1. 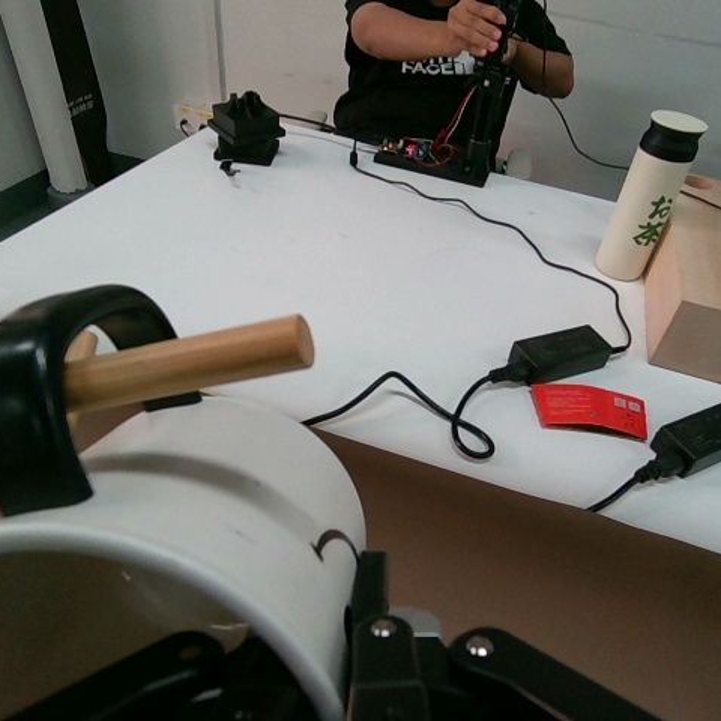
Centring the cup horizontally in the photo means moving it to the right.
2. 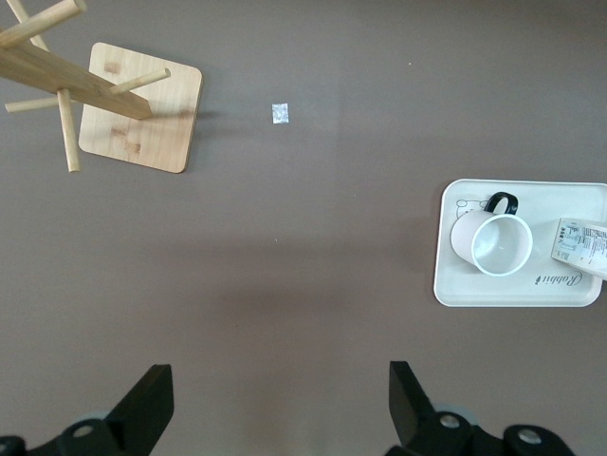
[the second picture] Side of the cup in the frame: right.
